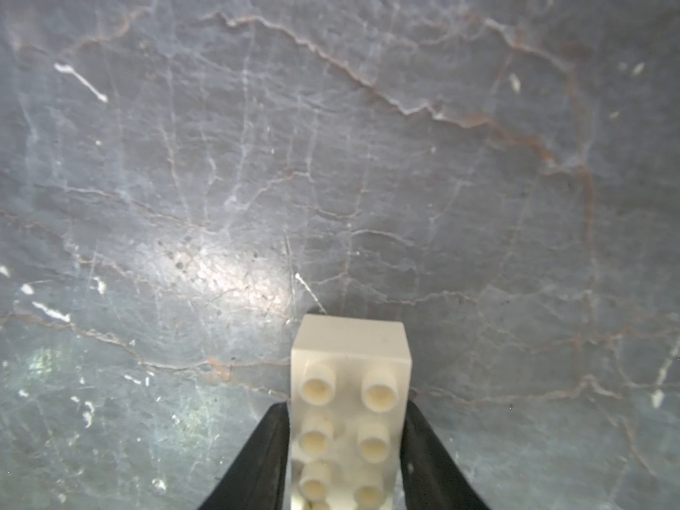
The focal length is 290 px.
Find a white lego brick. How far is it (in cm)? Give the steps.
Pixel: (351, 362)
Edges: (290, 412), (404, 414)
Size in pixels = sqrt((404 - 290)^2 + (414 - 412)^2) = 114 px
Real size ≈ 3.1 cm
Depth = focal length * real size / size in pixels = 290 * 3.1 / 114 = 7.9 cm
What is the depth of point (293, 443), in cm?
8.1
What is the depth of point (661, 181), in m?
0.07
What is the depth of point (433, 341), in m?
0.09
